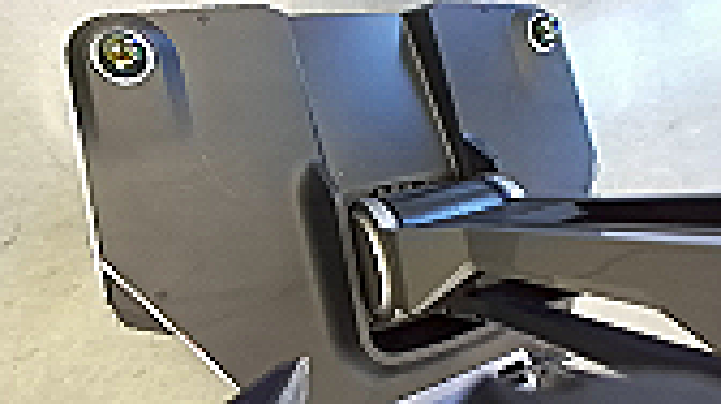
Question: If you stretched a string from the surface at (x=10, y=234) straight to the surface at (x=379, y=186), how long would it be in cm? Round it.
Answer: 57 cm

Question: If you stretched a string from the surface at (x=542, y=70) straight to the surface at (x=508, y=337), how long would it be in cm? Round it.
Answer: 38 cm

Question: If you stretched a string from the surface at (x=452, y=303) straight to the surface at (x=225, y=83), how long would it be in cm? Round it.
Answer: 31 cm

